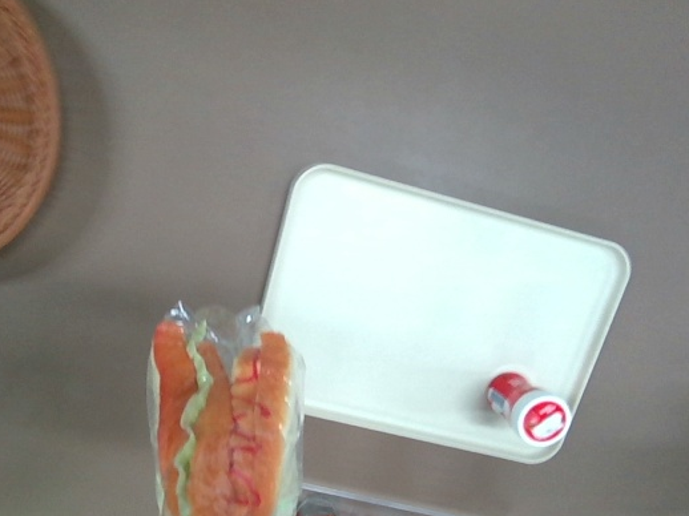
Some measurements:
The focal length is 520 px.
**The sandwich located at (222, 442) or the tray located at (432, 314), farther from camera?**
the tray

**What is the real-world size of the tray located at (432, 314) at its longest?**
around 15.1 inches

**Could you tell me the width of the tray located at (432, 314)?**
around 10.5 inches

